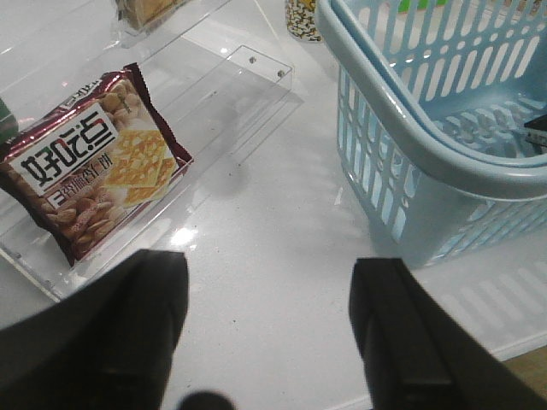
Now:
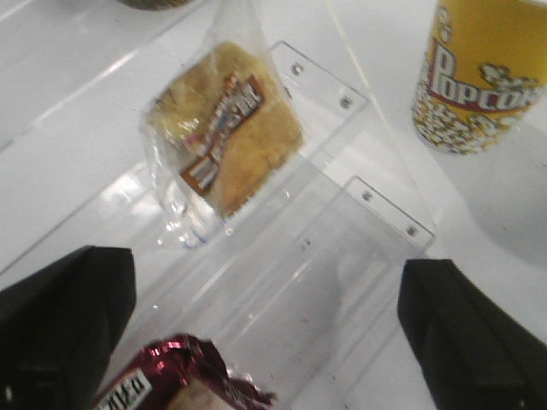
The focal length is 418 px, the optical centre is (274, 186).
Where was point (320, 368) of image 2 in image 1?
[223, 152]
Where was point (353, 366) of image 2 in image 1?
[245, 150]
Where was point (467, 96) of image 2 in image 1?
out of view
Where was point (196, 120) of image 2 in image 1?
out of view
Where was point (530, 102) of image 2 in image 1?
out of view
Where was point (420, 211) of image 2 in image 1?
[291, 72]
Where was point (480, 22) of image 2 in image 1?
out of view
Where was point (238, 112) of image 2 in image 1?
out of view
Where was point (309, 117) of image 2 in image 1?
[216, 29]
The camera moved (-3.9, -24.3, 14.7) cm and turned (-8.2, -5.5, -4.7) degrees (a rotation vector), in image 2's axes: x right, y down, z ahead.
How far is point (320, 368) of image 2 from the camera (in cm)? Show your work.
Same point in image 1: (223, 152)
Lens distortion: small
Corrected for the turn = (223, 152) rotated by (8.2, 5.5, 4.7) degrees = (268, 89)
Disparity in y = 89 - 368 = -279 px
Pixels from centre = 89 - 186 = -97 px
Depth = (focal length * move down - pixels from centre * move ahead) / disparity = (418 * (-24.3) - (-97) * 14.7) / (-279) = (-10157.4 - (-1425.9)) / (-279) = -8731.5 / (-279) = 31.3 cm
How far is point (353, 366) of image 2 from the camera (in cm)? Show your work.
Same point in image 1: (245, 150)
Lens distortion: small
Corrected for the turn = (245, 150) rotated by (8.2, 5.5, 4.7) degrees = (291, 88)
Disparity in y = 88 - 366 = -278 px
Pixels from centre = 88 - 186 = -98 px
Depth = (focal length * move down - pixels from centre * move ahead) / disparity = (418 * (-24.3) - (-98) * 14.7) / (-278) = (-10157.4 - (-1440.6)) / (-278) = -8716.8 / (-278) = 31.4 cm
